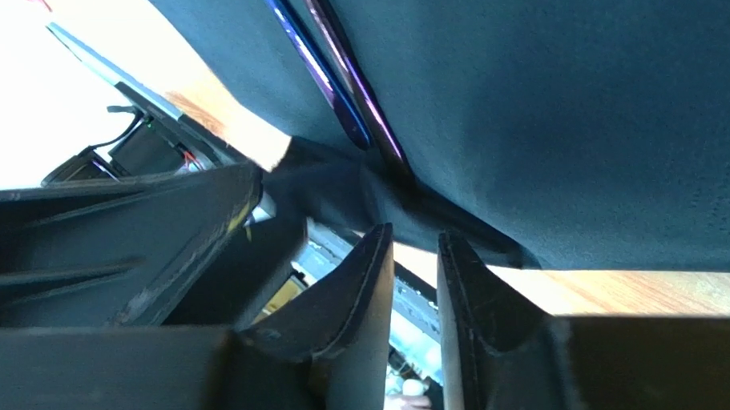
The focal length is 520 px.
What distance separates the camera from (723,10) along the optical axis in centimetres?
5.7

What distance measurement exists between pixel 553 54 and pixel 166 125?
51.6 cm

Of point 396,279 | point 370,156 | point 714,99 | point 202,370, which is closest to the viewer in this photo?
point 202,370

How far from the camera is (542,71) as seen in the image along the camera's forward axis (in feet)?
0.284

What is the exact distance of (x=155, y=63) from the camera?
0.366m

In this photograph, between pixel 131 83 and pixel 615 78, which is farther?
pixel 131 83

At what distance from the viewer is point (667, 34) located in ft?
0.210

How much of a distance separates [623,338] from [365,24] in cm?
10.1

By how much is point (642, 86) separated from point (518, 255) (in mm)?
90

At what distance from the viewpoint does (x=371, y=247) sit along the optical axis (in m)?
0.124

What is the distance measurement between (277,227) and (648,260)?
117mm

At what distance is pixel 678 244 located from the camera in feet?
0.323

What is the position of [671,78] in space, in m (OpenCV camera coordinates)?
(0.044, -0.018, 0.068)

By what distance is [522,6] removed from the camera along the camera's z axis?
0.078 meters

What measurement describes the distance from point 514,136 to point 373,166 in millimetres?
79

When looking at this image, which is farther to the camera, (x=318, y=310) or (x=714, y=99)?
(x=318, y=310)

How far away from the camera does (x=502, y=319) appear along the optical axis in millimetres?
79

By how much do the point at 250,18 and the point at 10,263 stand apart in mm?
96

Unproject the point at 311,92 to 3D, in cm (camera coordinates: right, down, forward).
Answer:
(-1.8, -3.8, 17.5)

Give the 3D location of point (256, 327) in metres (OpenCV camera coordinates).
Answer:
(-0.016, 0.018, 0.081)

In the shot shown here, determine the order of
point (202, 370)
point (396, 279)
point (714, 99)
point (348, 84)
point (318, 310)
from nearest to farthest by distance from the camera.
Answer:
1. point (202, 370)
2. point (714, 99)
3. point (318, 310)
4. point (348, 84)
5. point (396, 279)

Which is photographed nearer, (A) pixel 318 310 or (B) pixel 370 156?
(A) pixel 318 310

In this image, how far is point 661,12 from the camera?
6.2 centimetres
